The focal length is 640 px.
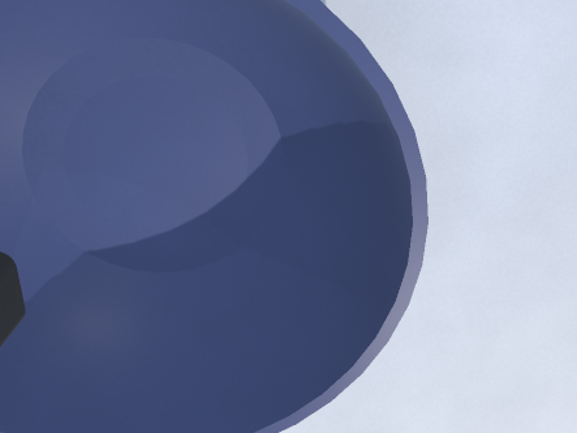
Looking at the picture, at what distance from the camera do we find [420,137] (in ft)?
0.518

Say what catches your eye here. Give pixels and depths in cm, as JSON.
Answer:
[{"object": "bowl", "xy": [141, 183], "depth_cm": 15.5}]

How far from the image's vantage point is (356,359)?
136mm

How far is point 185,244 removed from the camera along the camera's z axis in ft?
0.536

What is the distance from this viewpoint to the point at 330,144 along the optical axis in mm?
142

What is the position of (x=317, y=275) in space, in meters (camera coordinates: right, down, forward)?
(0.007, 0.014, 0.154)

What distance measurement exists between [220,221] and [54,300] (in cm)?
4.3

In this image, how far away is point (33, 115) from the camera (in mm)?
145

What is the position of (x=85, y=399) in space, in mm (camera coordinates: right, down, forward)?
(-46, 41, 151)

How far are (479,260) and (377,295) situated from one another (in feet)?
0.173

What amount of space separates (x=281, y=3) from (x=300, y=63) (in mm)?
21

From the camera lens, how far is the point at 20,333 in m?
0.151

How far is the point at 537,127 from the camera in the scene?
0.158 meters

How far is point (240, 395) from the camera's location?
151 millimetres
